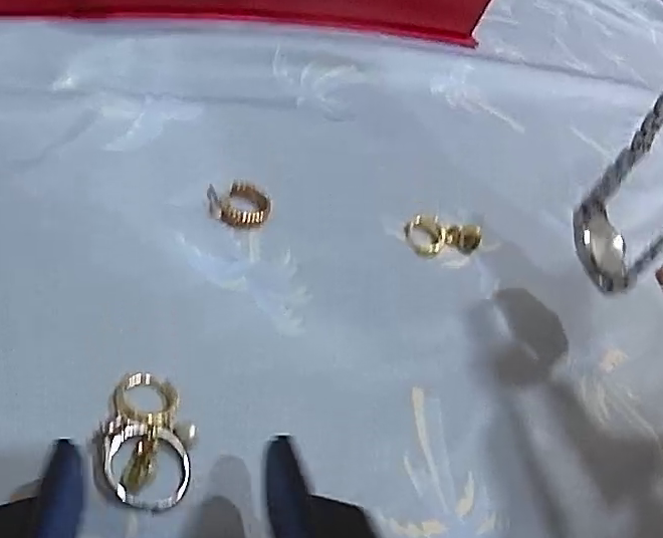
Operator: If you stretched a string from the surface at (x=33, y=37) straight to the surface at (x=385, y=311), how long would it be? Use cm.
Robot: roughly 17.5 centimetres
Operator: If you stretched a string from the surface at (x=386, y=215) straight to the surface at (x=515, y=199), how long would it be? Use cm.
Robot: roughly 7.3 centimetres
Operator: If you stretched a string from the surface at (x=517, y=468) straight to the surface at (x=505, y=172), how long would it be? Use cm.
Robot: roughly 14.2 centimetres
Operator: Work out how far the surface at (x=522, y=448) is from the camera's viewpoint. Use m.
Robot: It's about 0.174 metres away.
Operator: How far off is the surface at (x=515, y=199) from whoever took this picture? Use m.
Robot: About 0.258 metres from the camera.
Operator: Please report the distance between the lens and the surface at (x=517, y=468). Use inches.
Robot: Maybe 6.7 inches.
